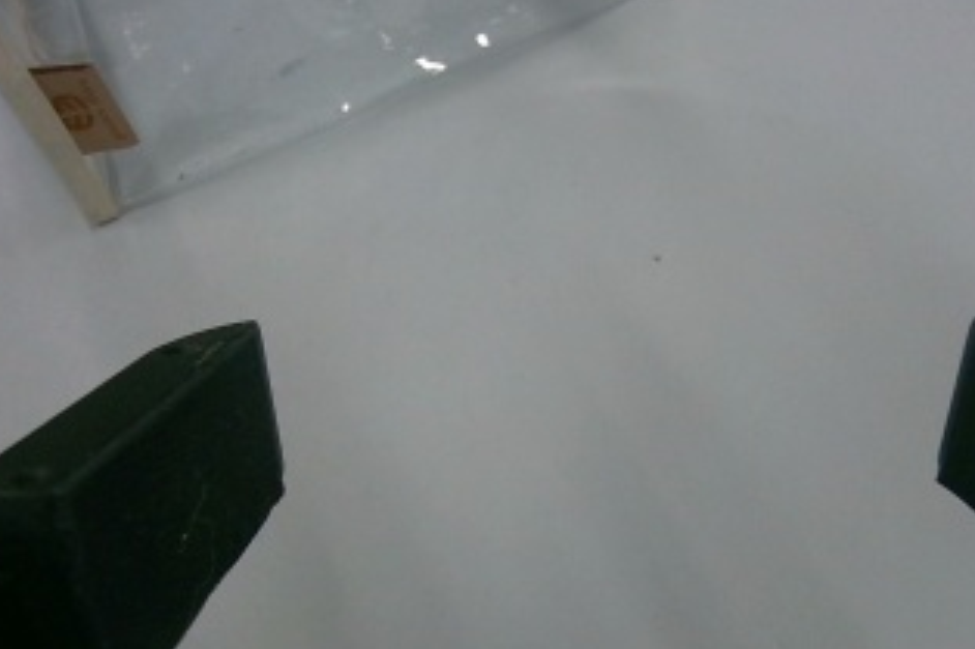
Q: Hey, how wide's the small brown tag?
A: 1.6cm.
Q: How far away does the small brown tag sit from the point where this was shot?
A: 20.6cm.
